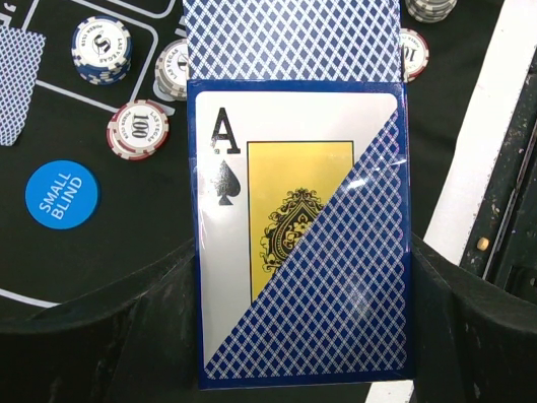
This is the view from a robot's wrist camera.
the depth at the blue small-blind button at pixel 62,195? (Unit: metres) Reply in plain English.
From the lens, the blue small-blind button at pixel 62,195 is about 0.288 m away.
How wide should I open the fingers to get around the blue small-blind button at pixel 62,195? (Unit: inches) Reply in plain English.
Width-wise, the blue small-blind button at pixel 62,195 comes in at 2.0 in.
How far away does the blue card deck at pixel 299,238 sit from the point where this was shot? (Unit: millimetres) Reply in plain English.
The camera is separated from the blue card deck at pixel 299,238 by 116 mm.
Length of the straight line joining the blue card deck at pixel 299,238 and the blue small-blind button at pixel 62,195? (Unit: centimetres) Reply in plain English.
As the crow flies, the blue card deck at pixel 299,238 to the blue small-blind button at pixel 62,195 is 25.3 cm.
